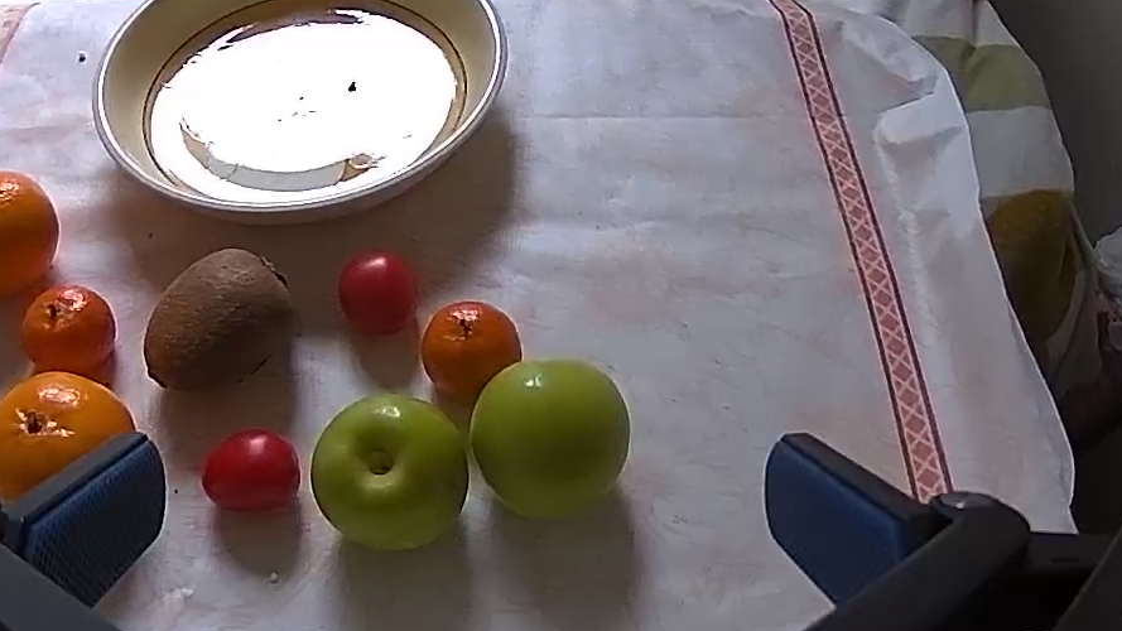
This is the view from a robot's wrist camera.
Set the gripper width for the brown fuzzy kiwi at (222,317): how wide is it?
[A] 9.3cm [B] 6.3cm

B

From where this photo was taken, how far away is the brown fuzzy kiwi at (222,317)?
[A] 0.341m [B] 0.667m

A

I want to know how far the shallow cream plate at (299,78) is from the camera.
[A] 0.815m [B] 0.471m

B

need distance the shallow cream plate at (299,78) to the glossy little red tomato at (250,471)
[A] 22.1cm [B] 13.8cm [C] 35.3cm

A

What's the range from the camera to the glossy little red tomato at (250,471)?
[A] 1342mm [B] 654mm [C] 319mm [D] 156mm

C

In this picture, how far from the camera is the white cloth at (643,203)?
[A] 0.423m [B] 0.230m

A

